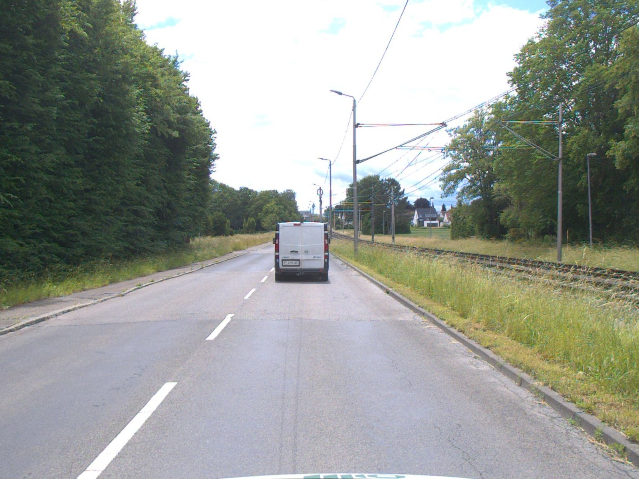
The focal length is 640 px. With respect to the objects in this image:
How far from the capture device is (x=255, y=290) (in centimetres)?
1719

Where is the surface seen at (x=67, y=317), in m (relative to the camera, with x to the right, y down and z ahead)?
(-4.95, 1.46, 12.68)

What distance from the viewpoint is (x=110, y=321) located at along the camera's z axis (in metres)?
11.9

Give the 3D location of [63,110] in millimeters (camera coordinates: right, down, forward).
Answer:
(-8916, -4274, 22430)

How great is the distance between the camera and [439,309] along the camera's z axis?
1217 cm

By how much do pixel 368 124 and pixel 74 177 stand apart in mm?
16386

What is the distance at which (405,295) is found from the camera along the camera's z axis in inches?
607

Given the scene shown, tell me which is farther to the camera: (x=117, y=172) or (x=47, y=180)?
(x=117, y=172)

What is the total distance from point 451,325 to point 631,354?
4.38 meters

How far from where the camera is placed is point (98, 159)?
88.6ft

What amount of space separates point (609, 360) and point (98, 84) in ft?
73.2

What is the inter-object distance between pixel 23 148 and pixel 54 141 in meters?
2.28

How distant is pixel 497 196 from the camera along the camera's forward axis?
69.2 m

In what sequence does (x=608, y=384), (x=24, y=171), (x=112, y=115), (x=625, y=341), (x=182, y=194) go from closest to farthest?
(x=608, y=384), (x=625, y=341), (x=24, y=171), (x=112, y=115), (x=182, y=194)

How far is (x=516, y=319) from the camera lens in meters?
9.05

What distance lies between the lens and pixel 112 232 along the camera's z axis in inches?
1116

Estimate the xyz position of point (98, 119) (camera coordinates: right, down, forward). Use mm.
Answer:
(-9029, -4647, 26270)

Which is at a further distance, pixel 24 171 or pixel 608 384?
pixel 24 171

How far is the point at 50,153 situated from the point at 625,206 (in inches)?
1464

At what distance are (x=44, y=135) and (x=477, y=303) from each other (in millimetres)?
16757

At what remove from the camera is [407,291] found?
15815mm

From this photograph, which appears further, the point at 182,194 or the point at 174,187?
the point at 182,194

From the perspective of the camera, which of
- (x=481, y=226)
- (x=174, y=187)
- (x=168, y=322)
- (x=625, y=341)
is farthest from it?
(x=481, y=226)
